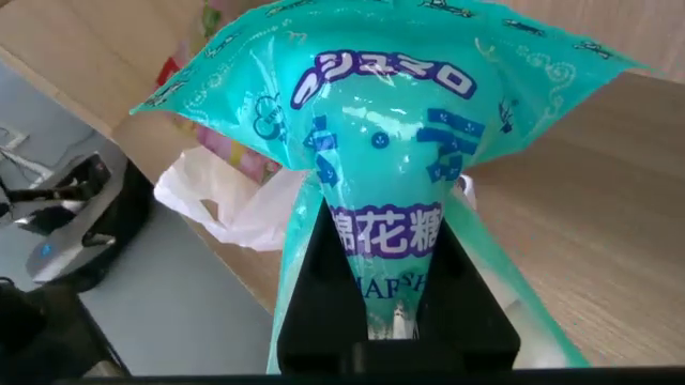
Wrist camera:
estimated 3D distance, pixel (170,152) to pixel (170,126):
87 mm
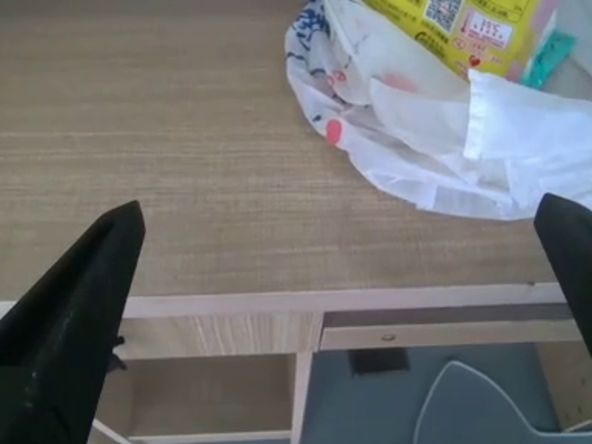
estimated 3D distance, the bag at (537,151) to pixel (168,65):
275 mm
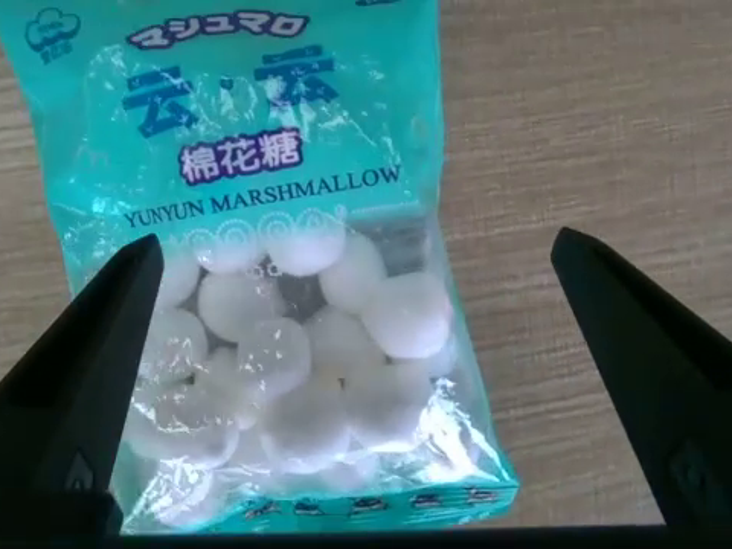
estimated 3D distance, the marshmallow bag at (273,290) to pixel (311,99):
61 mm
